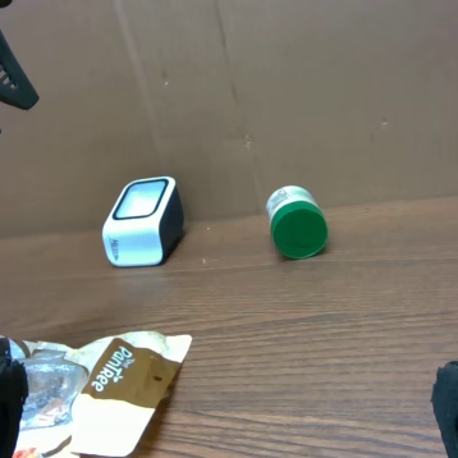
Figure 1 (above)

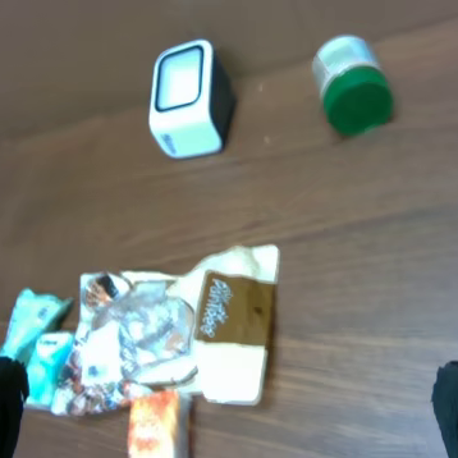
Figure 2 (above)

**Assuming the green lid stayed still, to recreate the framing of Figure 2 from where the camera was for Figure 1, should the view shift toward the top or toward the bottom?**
toward the bottom

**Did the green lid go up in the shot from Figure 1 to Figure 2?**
yes

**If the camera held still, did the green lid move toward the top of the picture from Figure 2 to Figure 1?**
no

